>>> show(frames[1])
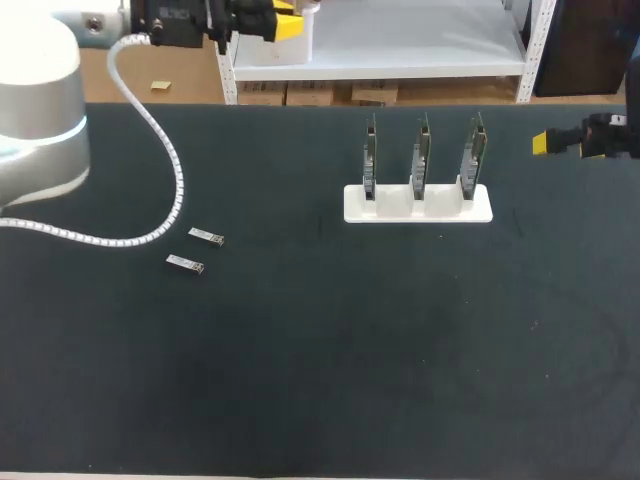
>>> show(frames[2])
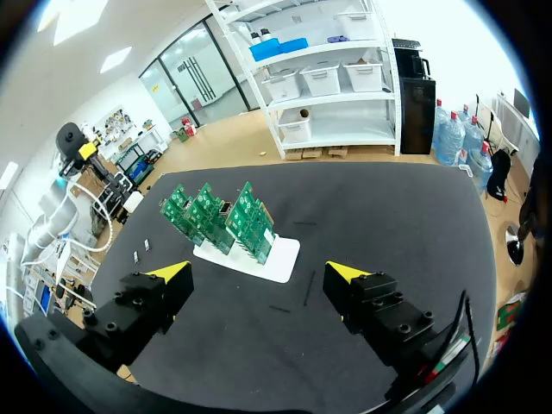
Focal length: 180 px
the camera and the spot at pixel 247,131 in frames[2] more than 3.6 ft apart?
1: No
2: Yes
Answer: 2
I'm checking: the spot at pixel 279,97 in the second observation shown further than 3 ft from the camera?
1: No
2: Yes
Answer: 2
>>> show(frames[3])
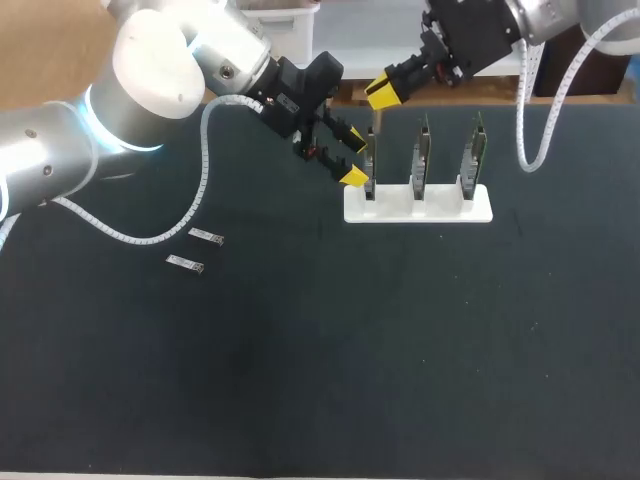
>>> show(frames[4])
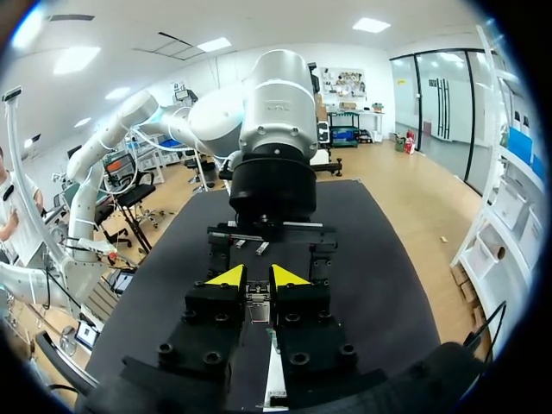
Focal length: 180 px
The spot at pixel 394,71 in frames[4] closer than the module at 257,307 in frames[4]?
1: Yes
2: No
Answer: 2
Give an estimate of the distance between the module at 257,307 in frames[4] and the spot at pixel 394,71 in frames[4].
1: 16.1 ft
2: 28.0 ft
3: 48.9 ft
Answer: 1
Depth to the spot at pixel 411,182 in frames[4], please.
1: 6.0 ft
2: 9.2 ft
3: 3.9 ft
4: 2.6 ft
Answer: 1
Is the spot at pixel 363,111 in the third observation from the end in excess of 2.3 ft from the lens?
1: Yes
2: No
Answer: 1
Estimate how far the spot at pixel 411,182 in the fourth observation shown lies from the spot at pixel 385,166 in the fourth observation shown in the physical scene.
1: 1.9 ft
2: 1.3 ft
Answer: 1
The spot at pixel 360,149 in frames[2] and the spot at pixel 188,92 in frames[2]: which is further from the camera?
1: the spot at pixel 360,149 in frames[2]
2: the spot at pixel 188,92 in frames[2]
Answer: 2
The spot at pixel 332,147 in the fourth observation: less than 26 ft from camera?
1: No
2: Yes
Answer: 2
